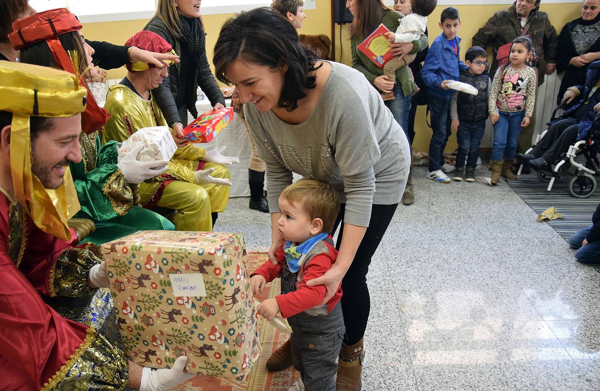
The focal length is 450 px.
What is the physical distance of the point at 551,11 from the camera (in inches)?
185

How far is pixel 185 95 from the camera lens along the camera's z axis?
2.97 metres

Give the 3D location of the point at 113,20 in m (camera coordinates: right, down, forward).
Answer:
(-1.92, -1.80, 4.62)

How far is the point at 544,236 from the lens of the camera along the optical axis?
319 cm

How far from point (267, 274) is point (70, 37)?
1.20 metres

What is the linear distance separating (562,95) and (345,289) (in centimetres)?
410

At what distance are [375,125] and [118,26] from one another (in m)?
4.13

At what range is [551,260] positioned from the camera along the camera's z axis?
2.86 meters

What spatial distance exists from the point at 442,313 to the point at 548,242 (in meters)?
1.25

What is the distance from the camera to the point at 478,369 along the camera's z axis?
1.95m

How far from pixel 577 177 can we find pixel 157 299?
385cm

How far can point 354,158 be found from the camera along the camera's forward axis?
134 centimetres

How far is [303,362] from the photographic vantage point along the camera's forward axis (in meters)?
1.62

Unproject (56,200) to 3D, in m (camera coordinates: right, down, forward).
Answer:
(-0.67, 0.01, 1.24)

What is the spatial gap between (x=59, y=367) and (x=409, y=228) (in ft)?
8.77

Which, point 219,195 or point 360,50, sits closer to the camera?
point 219,195

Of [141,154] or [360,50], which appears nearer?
[141,154]

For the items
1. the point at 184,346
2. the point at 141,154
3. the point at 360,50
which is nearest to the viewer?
the point at 184,346

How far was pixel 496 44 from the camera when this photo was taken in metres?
4.57

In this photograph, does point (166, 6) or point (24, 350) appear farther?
point (166, 6)

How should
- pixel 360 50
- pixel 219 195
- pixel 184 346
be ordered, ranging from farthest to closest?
pixel 360 50
pixel 219 195
pixel 184 346

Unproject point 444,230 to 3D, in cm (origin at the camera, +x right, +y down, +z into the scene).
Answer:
(107, 26, 332)

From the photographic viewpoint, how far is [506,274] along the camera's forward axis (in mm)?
2705
